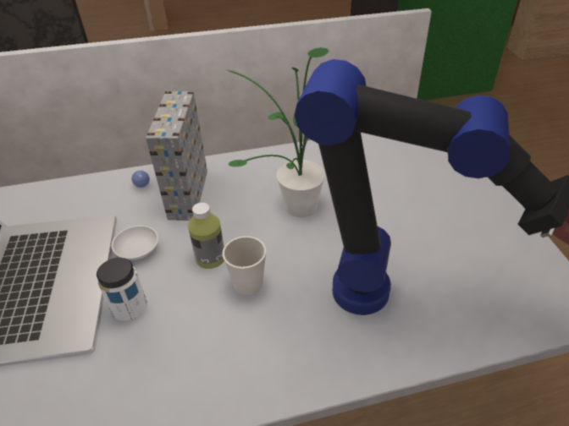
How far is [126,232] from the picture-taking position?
1047mm

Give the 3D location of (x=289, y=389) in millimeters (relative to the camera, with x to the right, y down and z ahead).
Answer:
(8, 281, 803)

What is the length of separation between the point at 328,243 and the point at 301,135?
228 millimetres

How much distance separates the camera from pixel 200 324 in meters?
0.90

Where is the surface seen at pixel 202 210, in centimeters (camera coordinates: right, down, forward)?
(-14.7, -0.5, 91.8)

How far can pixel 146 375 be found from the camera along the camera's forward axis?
83.1cm

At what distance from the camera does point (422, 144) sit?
0.68 metres

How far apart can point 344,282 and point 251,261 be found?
0.635ft

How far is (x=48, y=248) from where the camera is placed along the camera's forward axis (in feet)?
3.38

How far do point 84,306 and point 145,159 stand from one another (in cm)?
65.3

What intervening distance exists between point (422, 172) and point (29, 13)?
2031mm

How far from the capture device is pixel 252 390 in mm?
804

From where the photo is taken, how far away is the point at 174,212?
3.535ft

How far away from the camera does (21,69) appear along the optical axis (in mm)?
1244

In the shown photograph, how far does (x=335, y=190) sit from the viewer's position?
747 millimetres

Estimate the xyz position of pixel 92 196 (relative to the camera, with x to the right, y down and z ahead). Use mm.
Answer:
(-430, -37, 1160)

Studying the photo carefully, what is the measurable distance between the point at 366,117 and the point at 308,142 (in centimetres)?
63.8
